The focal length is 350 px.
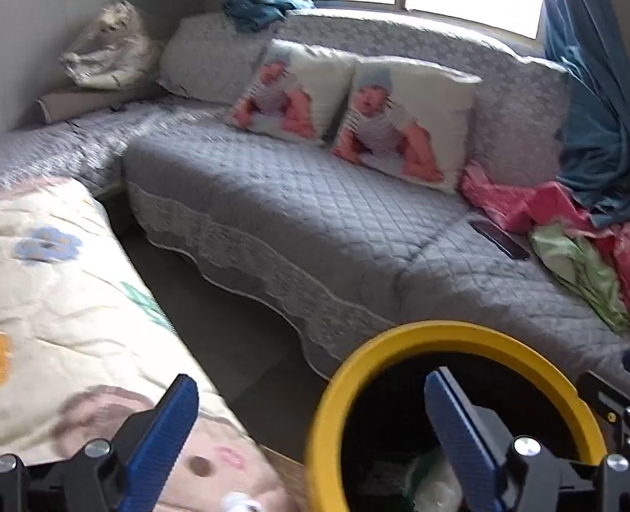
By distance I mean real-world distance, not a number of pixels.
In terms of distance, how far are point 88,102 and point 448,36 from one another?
5.260 ft

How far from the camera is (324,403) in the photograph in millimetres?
228

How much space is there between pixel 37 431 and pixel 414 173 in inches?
36.91

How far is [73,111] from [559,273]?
6.399ft

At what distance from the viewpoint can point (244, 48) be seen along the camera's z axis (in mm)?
1363

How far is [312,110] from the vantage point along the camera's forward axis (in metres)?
1.05

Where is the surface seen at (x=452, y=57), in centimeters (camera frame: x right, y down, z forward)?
(44.4, -65.6, 95.2)

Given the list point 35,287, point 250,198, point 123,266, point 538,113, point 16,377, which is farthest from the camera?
point 538,113

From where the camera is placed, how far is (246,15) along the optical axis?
52.79 inches

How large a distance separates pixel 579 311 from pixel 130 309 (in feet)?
2.30

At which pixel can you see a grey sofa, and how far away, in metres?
(311,217), 0.655 metres

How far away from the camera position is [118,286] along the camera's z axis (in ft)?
0.96

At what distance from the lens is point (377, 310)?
1.951 feet

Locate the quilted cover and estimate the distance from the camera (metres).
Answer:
[24, 307], 0.216 metres

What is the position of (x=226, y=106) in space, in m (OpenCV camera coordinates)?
(-0.393, -0.678, 1.443)

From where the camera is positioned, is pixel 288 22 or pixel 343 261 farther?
pixel 288 22

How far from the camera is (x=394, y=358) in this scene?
0.923 ft

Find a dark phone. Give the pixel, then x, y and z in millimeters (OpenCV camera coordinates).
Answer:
(501,238), at (412, -45, 701)

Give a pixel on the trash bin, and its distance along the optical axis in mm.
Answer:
[329,474], 185 mm

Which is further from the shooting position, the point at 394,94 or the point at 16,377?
the point at 394,94

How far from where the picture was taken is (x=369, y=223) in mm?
664
